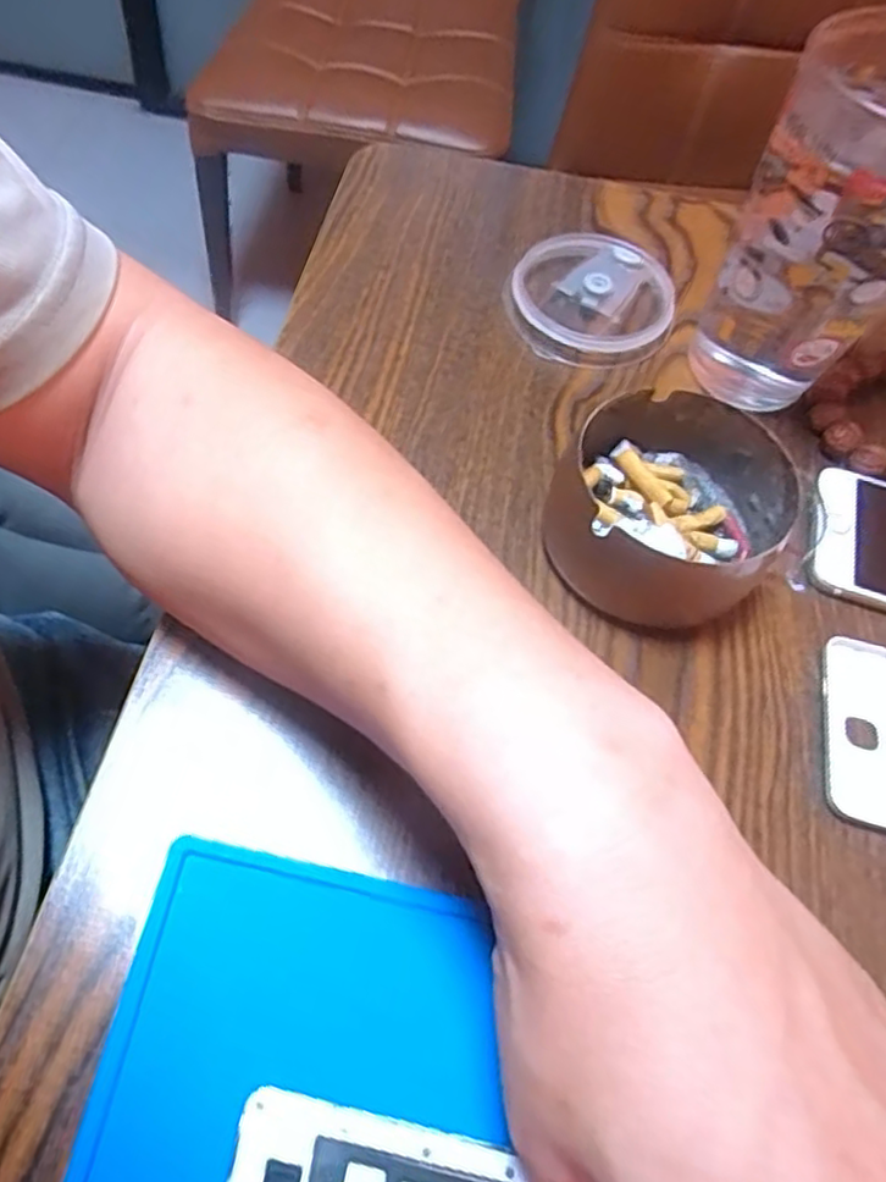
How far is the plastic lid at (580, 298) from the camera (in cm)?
40.3
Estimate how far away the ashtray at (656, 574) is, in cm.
31.7
